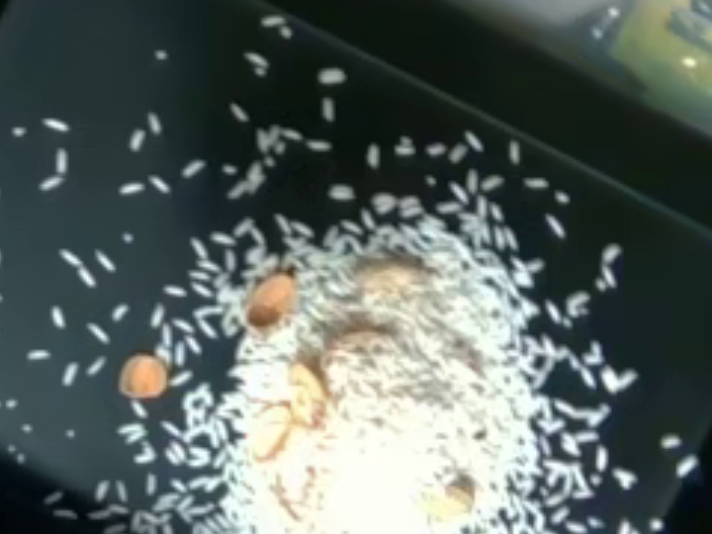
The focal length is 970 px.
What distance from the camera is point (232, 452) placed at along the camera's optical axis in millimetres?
286

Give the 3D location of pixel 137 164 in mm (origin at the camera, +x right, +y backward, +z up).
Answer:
(-65, -283, 31)

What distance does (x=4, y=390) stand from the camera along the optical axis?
0.273 m

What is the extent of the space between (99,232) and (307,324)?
0.068 m

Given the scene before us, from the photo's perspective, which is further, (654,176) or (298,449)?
(654,176)

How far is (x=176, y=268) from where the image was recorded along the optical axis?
284 mm

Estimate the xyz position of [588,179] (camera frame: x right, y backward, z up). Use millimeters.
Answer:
(68, -313, 27)

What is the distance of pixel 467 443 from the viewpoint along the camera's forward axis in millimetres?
297

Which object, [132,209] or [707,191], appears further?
[707,191]

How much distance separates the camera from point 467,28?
0.909ft

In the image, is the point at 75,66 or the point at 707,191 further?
the point at 707,191

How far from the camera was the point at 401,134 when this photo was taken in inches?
11.83

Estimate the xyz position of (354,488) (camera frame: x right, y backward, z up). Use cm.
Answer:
(-0.1, -28.5, -6.4)

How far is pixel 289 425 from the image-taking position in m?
0.285

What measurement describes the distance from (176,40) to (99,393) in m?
0.109

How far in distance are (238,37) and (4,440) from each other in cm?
14.0

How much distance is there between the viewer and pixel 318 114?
0.968 ft

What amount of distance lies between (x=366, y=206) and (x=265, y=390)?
63 millimetres

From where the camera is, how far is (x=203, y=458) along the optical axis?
0.935 ft

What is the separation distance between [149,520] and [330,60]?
149 millimetres

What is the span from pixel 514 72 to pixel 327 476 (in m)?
0.127
